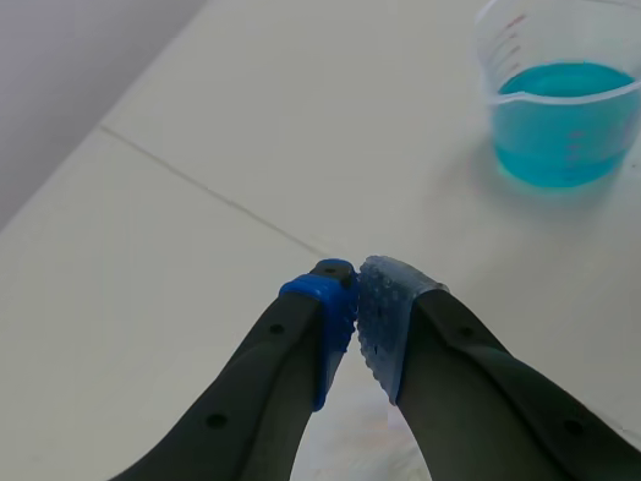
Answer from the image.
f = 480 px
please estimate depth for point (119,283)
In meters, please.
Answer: 0.364
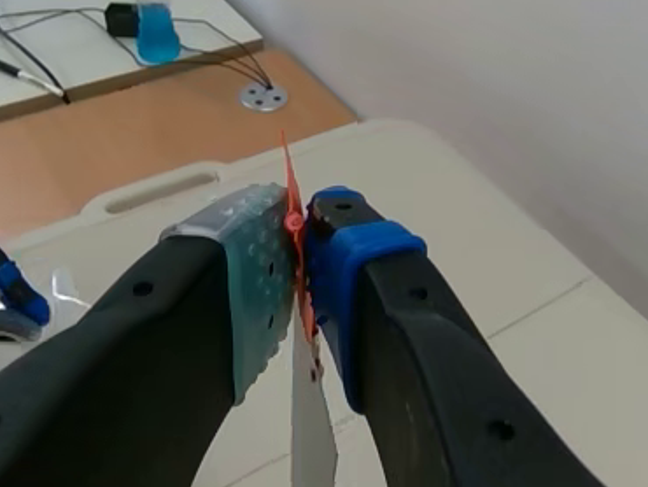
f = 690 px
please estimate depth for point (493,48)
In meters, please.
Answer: 0.751
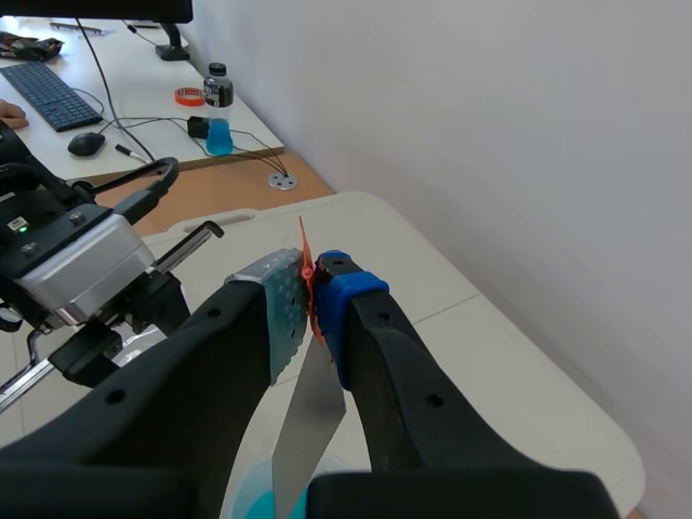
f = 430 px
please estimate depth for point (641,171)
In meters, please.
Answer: 0.503
